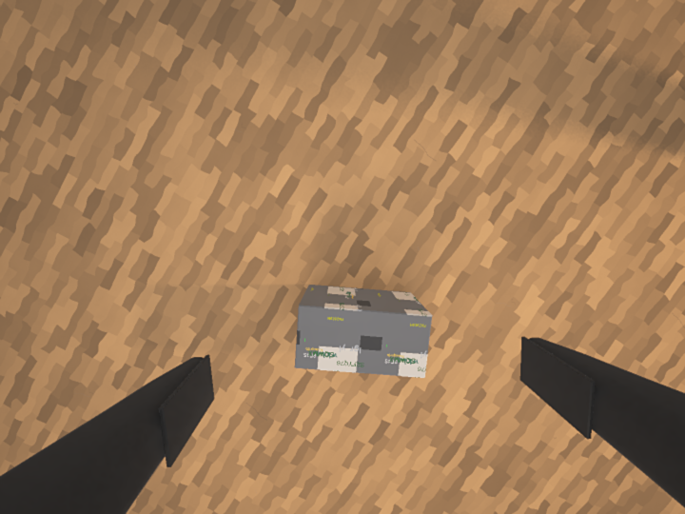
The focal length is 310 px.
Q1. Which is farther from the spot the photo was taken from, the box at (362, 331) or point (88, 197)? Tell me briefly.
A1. Point (88, 197) lies farther out.

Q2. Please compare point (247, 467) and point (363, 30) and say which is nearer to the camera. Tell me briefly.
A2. Point (363, 30), I think.

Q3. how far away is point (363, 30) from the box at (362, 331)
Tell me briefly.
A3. My estimate is 26.0 cm.

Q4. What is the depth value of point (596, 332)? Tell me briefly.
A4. It's 30.9 cm away.

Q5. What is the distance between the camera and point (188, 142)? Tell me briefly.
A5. Point (188, 142) sits about 28.7 cm away.

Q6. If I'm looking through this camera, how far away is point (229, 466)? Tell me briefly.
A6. Close to 32.6 cm.

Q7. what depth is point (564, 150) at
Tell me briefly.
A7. Approximately 28.8 cm.

